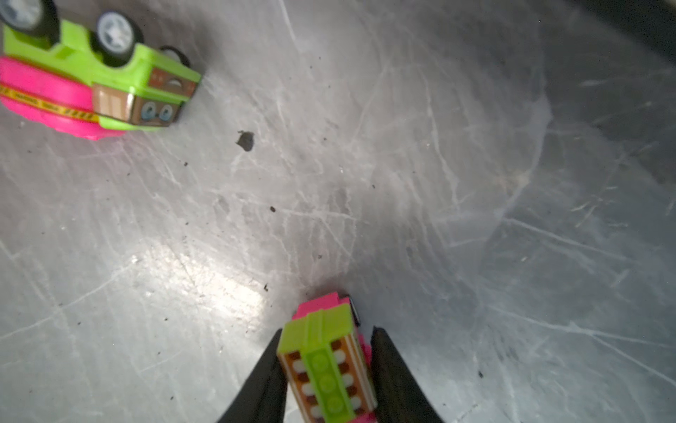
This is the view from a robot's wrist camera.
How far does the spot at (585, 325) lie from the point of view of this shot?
114 millimetres
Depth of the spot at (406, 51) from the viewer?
97 millimetres
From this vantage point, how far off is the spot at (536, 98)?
101 millimetres
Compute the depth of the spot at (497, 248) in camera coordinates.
108 millimetres
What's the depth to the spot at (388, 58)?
97 millimetres
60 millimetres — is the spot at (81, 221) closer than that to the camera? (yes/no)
no
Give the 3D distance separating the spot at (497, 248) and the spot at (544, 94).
65 millimetres
